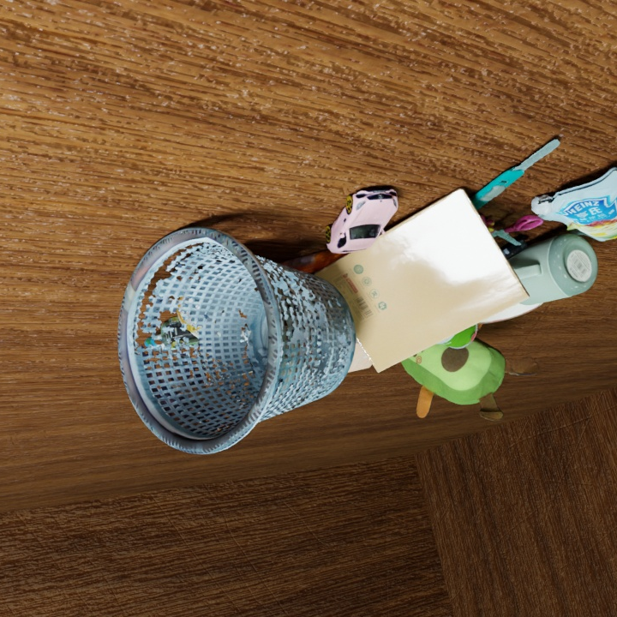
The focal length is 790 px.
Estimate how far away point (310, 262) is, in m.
0.933
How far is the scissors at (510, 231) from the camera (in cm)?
97.6
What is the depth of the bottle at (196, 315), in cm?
98.9
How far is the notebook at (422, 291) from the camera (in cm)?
90.9
